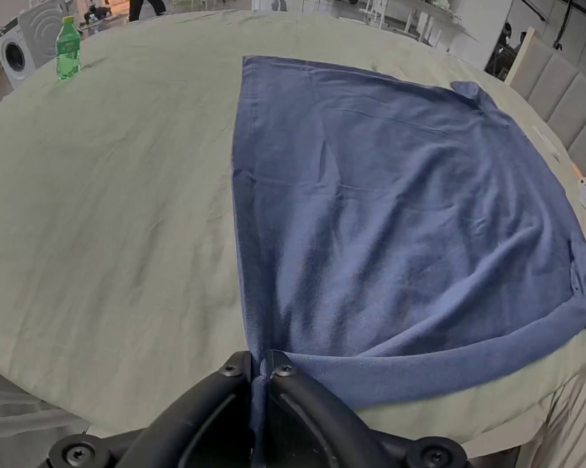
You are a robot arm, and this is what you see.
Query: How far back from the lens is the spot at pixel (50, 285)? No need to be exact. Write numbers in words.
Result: five inches
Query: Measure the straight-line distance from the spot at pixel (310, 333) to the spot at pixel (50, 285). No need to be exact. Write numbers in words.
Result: eight inches
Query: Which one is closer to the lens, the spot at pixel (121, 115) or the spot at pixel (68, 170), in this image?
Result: the spot at pixel (68, 170)
